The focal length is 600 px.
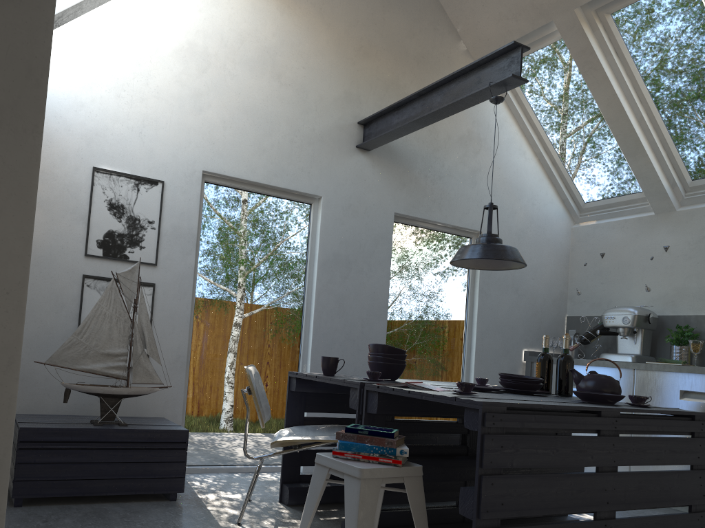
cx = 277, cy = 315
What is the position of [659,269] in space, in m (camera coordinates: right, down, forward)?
(3.26, -0.39, 5.13)

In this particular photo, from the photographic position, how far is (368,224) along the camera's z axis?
4859 millimetres

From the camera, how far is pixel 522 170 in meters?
5.65

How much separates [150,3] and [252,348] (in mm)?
2478

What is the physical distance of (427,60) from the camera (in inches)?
203

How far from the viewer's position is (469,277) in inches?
214

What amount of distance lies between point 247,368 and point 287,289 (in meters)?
1.53

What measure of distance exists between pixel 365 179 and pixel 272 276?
3.73 feet

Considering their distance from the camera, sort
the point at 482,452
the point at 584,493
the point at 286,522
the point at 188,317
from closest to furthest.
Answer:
1. the point at 482,452
2. the point at 584,493
3. the point at 286,522
4. the point at 188,317

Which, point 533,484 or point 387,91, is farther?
point 387,91

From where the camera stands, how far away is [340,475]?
2408mm

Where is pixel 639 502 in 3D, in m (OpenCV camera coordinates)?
(1.59, 0.83, 2.66)

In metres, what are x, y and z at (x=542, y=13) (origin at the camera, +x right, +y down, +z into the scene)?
(2.08, -2.35, 4.68)

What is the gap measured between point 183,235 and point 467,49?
322 cm

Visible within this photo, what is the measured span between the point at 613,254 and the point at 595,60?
5.79 feet

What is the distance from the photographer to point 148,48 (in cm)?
407

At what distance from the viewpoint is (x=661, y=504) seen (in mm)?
2733

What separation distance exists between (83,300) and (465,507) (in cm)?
263

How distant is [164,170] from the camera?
4.11 m

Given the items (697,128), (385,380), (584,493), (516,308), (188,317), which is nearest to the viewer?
(584,493)

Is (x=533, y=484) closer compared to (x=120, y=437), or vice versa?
(x=533, y=484)

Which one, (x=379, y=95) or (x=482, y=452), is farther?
(x=379, y=95)

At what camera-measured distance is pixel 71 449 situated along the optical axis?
322 centimetres
